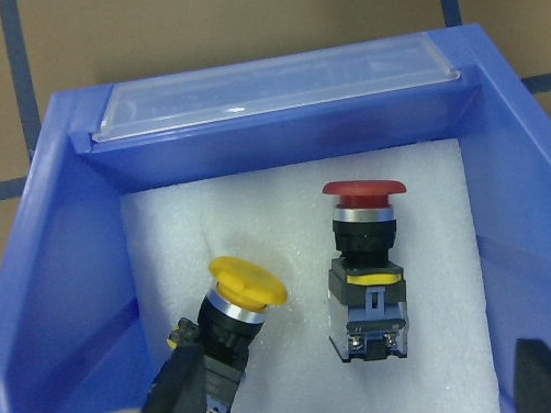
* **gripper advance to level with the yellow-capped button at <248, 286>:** 56 millimeters
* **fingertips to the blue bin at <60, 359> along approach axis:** 13 millimeters
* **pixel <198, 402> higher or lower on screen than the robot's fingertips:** Lower
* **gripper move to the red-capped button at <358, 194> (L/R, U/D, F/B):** 6 millimeters to the right, 41 millimeters up and 65 millimeters forward
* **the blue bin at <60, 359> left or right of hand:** Left
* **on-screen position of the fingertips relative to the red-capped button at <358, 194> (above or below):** Below
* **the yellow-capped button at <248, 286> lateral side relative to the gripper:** Left
